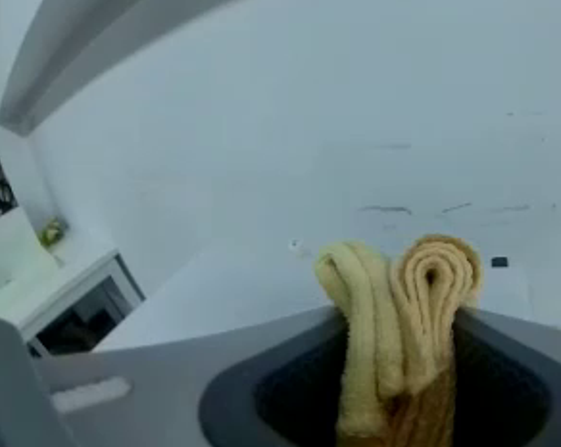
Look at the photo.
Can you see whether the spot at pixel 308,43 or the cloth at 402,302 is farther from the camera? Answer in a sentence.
Between the spot at pixel 308,43 and the cloth at 402,302, the greater distance from the camera belongs to the spot at pixel 308,43.
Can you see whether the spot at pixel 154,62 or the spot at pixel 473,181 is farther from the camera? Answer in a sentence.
Between the spot at pixel 154,62 and the spot at pixel 473,181, the greater distance from the camera belongs to the spot at pixel 154,62.
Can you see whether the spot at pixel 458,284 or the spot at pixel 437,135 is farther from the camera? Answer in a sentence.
Between the spot at pixel 458,284 and the spot at pixel 437,135, the greater distance from the camera belongs to the spot at pixel 437,135.
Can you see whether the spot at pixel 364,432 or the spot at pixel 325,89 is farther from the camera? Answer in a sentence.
Between the spot at pixel 364,432 and the spot at pixel 325,89, the greater distance from the camera belongs to the spot at pixel 325,89.
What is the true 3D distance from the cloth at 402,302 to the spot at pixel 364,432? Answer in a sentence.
The segment joining the cloth at 402,302 and the spot at pixel 364,432 has a length of 42 millimetres.
